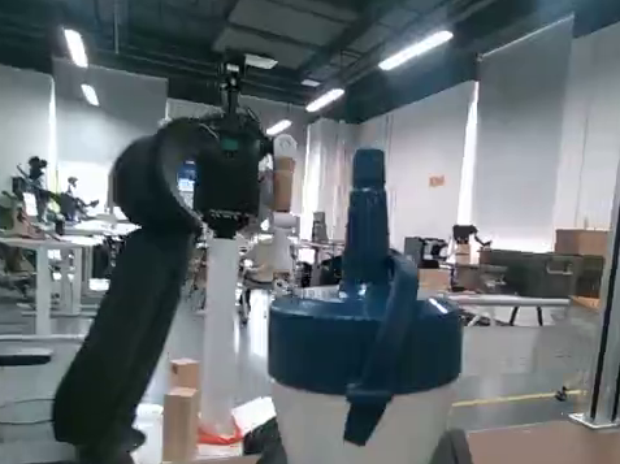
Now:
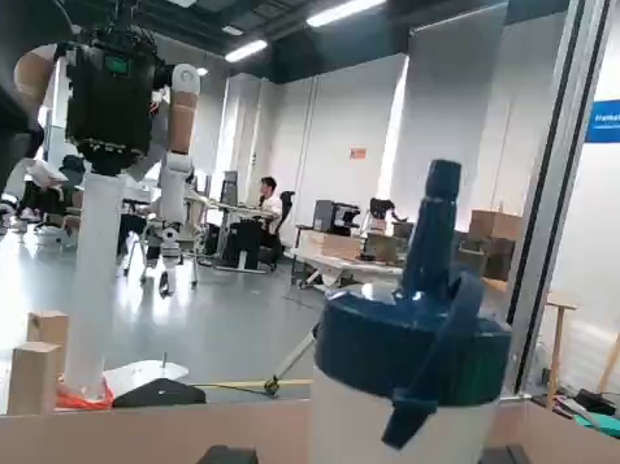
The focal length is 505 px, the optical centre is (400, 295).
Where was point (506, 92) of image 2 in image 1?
[580, 106]
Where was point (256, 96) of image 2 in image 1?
[335, 138]
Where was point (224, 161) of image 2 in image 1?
[311, 202]
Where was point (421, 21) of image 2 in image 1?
[488, 46]
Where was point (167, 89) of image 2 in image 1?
[269, 157]
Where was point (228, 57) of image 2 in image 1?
[308, 107]
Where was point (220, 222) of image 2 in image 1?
[312, 261]
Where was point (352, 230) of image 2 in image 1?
[441, 263]
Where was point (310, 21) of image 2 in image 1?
[381, 65]
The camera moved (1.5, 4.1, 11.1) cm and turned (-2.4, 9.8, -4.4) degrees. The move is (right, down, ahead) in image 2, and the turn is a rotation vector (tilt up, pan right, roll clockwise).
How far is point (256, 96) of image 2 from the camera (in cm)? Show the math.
In image 1: (335, 138)
Lens distortion: small
With the camera's turn undone = (335, 138) rotated by (2.4, -9.8, 4.4) degrees = (257, 100)
Parallax in y = 100 - 96 = 4 px, too small to triangulate
Estimated depth ≈ 628.3 cm
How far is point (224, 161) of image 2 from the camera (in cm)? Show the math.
In image 1: (311, 202)
Lens distortion: small
With the camera's turn undone = (311, 202) rotated by (2.4, -9.8, 4.4) degrees = (226, 165)
Parallax in y = 165 - 161 = 4 px, too small to triangulate
Estimated depth ≈ 640.6 cm
